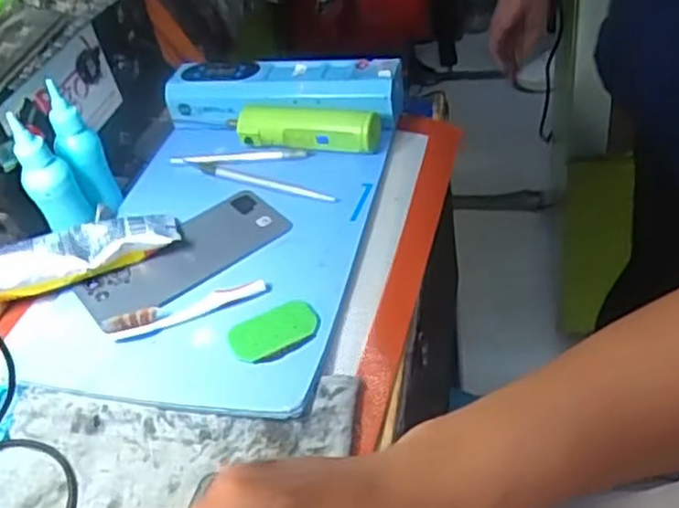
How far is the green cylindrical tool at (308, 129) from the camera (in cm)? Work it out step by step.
Opposite edges: (235, 124), (380, 133)
True span across the line of sight ~ 12.3 cm
Span in pixels = sqrt((380 - 235)**2 + (133 - 124)**2) = 145 px
Focal length ~ 720 px
Depth = focal length * true span / span in pixels = 720 * 12.3 / 145 = 61.1 cm
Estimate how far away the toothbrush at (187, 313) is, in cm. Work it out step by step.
Opposite edges: (104, 331), (269, 287)
True span across the line of sight ~ 11.6 cm
Span in pixels = sqrt((269 - 104)**2 + (331 - 287)**2) = 171 px
Depth = focal length * true span / span in pixels = 720 * 11.6 / 171 = 48.8 cm
